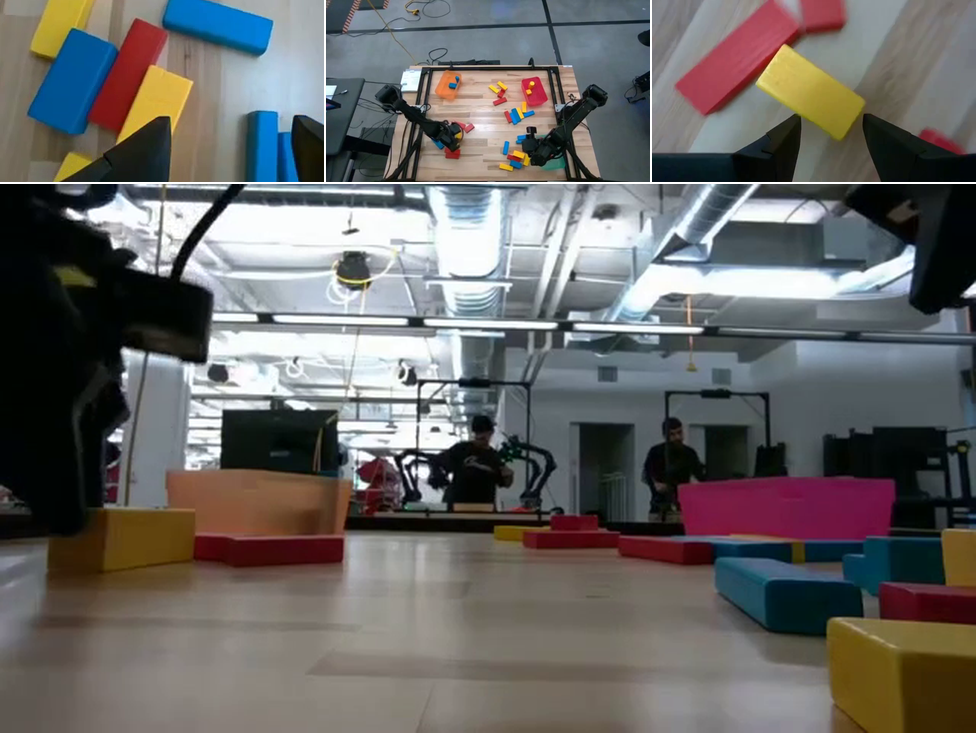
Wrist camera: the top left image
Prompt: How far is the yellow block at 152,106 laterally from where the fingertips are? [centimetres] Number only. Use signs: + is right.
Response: -4

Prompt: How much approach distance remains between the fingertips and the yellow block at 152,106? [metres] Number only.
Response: 0.08

